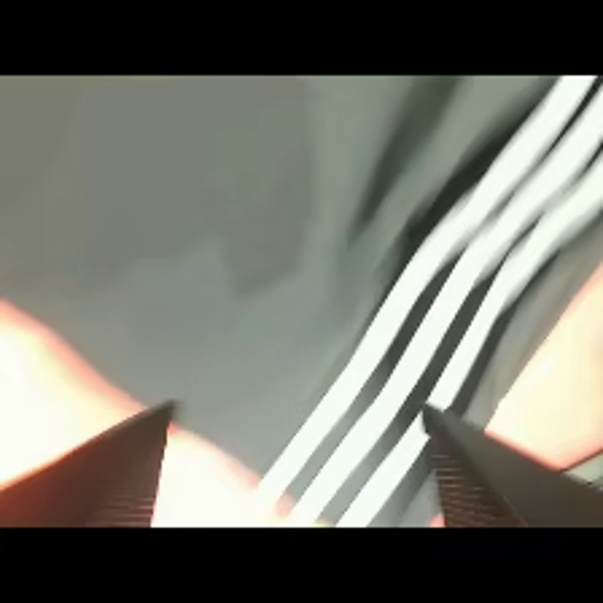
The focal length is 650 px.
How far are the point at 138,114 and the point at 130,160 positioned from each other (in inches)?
0.68

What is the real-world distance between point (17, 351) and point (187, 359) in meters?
0.064

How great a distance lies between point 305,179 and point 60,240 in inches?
3.88

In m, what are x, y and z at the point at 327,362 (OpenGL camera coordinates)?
(0.020, -0.021, -0.276)

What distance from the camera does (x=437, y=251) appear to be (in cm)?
28.1

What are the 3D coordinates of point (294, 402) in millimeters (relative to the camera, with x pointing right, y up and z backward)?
(6, -38, -276)

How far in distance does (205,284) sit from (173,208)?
0.032 metres

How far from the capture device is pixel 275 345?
0.270 metres

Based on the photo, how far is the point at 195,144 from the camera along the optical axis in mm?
249

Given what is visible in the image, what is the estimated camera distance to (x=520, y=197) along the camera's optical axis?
0.942 ft

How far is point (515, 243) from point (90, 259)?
7.22 inches

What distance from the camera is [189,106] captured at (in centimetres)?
24.7

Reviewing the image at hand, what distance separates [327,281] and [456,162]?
0.249ft

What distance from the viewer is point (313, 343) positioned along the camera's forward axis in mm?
274

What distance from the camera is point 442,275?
28.4 cm

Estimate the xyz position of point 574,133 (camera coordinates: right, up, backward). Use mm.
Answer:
(131, 80, -288)

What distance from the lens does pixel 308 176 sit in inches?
10.33

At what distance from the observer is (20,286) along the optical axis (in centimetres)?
24.2
